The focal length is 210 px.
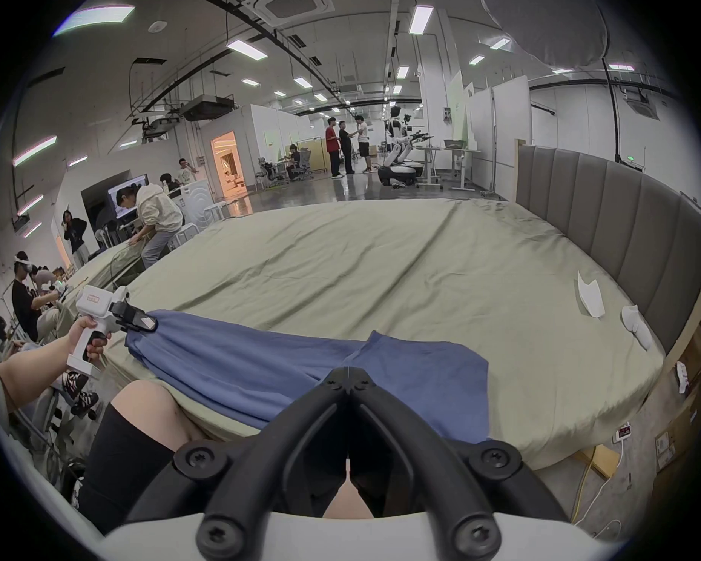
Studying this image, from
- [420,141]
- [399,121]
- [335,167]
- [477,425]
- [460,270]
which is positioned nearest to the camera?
[477,425]

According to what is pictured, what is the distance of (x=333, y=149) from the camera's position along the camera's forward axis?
5.298 meters

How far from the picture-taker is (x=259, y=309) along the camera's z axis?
0.481m

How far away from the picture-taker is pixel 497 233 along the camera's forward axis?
695 mm

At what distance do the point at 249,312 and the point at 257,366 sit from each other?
186 mm

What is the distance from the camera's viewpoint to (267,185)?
615.0 cm

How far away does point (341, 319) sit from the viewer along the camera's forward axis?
0.429m

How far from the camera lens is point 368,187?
13.260 feet

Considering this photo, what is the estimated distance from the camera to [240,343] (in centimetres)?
36.8

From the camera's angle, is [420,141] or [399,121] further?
[420,141]

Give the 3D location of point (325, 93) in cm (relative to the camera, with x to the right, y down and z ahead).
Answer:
(-86.8, -670.9, 577.1)

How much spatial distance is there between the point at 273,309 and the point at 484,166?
3976 mm

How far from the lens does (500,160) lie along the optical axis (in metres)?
2.347

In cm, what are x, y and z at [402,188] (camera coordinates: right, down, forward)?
(96.1, -170.1, 365.5)

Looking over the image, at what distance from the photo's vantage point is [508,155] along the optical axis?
2.075 m

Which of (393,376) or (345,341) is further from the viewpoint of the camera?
(345,341)

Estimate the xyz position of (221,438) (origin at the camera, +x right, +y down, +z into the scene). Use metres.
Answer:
(-0.212, 0.260, 0.248)

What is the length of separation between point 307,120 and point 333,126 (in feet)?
7.905

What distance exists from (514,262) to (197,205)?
3.241 metres

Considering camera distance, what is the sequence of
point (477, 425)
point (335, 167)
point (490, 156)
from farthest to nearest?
point (335, 167) > point (490, 156) > point (477, 425)

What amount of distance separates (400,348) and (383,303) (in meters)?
0.135

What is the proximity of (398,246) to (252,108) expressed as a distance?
787.6 cm

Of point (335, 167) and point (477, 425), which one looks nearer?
point (477, 425)
